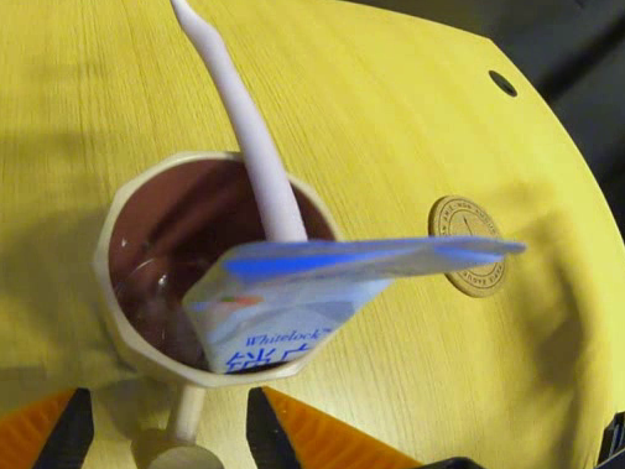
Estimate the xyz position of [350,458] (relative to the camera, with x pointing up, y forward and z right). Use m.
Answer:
(-0.070, 0.097, 0.017)

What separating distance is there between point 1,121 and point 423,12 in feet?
1.89

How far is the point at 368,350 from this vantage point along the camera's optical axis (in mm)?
252

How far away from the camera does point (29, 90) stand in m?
0.21

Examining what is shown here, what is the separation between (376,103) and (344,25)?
0.14 meters

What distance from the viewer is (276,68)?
0.32m

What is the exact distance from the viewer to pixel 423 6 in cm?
48.6

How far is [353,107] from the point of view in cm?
33.8

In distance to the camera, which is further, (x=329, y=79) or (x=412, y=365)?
(x=329, y=79)

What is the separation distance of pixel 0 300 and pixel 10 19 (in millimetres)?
286

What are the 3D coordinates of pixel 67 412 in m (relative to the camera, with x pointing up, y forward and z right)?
(-0.072, 0.103, -0.077)

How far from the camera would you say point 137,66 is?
26.0 cm

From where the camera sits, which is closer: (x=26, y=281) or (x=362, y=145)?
(x=26, y=281)

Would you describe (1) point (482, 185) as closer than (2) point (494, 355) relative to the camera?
No

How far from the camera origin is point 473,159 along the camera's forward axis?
39.8 cm

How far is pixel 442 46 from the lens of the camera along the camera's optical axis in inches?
19.96

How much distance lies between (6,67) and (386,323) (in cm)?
35.2

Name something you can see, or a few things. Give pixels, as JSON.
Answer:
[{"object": "cup", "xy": [140, 340]}, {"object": "toothbrush", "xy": [225, 92]}]
